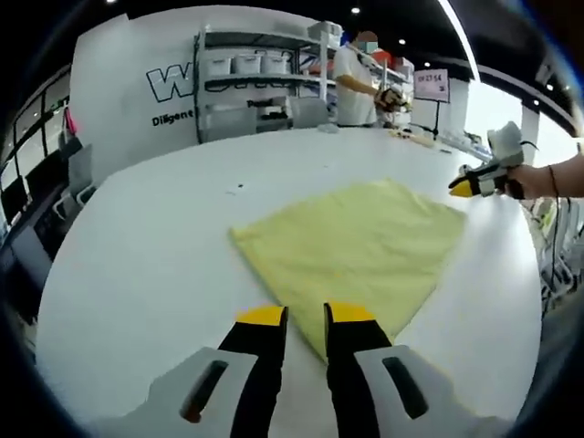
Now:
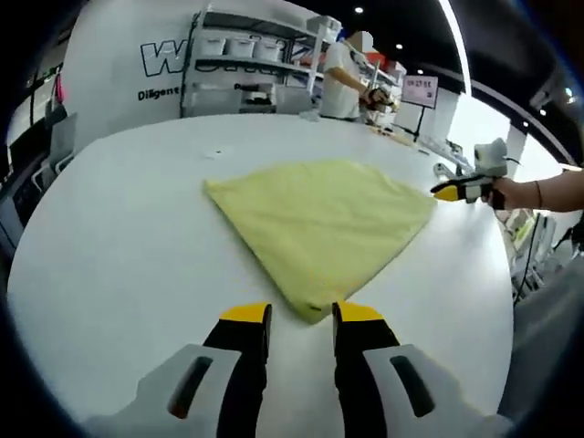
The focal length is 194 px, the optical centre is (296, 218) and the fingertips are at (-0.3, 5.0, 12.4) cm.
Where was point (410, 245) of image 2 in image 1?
[444, 279]
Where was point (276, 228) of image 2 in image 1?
[308, 278]
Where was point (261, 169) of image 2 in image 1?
[286, 204]
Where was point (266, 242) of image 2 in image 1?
[298, 296]
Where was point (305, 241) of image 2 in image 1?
[337, 290]
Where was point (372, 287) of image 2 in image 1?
[406, 335]
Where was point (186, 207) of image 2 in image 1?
[214, 259]
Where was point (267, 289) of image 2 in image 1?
[302, 347]
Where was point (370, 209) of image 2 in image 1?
[403, 241]
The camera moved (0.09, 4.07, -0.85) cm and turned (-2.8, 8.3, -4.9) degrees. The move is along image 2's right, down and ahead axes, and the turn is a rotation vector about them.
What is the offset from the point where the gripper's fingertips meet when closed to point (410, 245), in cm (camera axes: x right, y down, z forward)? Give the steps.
Match in image 1: (444, 279)
Lens distortion: too large to triangulate
Estimated depth ~ 20.9 cm
Right of the camera ~ 14.1 cm
Down from the camera ~ 3.4 cm
Offset = (right, down, depth) - fingertips = (14.1, 3.4, 20.9) - (-0.3, 5.0, 12.4) = (14.4, -1.6, 8.5) cm
Between the fingers? no
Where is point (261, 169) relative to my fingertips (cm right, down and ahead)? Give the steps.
Match in image 1: (286, 204)
Lens distortion: too large to triangulate
Estimated depth ~ 30.9 cm
Right of the camera ~ -5.8 cm
Down from the camera ~ -8.1 cm
Offset = (right, down, depth) - fingertips = (-5.8, -8.1, 30.9) - (-0.3, 5.0, 12.4) = (-5.5, -13.1, 18.5) cm
Between the fingers? no
